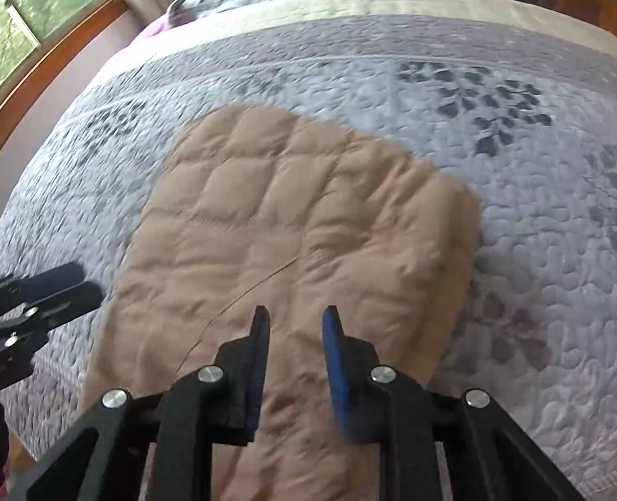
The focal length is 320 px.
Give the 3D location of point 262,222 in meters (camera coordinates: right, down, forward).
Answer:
(-0.027, -0.016, 0.182)

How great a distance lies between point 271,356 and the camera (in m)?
0.148

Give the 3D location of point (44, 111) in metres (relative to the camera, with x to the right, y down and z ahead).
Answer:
(-1.234, -0.648, 0.968)

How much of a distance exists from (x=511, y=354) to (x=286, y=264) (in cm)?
18.2

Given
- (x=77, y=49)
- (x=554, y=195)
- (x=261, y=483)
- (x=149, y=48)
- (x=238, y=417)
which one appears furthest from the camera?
(x=77, y=49)

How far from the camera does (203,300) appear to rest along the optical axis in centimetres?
17.0

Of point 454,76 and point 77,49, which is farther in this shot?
point 77,49

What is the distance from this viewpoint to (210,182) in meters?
0.208

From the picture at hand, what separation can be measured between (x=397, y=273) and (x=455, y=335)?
0.344 ft

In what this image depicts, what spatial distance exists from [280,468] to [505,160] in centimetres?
31.8

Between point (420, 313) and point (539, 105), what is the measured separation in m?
0.319

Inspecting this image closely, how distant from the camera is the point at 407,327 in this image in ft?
0.480

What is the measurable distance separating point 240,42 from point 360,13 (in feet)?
0.731

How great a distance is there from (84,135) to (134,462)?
2.123 feet

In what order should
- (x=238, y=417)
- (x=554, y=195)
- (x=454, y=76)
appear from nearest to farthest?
(x=238, y=417), (x=554, y=195), (x=454, y=76)

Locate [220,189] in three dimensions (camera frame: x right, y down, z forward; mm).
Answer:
(-59, -41, 202)

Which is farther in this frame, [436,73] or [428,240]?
[436,73]

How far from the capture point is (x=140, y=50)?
616mm

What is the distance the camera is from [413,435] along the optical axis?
56 mm

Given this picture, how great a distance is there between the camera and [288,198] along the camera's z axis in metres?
0.182

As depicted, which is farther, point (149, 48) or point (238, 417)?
point (149, 48)

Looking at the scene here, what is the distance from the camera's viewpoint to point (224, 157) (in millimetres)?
219

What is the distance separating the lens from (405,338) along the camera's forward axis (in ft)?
0.478
